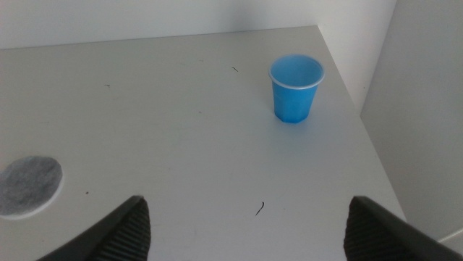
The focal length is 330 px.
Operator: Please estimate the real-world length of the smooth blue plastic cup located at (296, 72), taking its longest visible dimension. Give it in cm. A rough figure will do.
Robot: 9 cm
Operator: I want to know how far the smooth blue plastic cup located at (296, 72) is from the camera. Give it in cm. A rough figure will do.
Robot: 46 cm
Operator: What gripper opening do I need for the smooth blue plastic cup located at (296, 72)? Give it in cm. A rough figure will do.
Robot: 6 cm
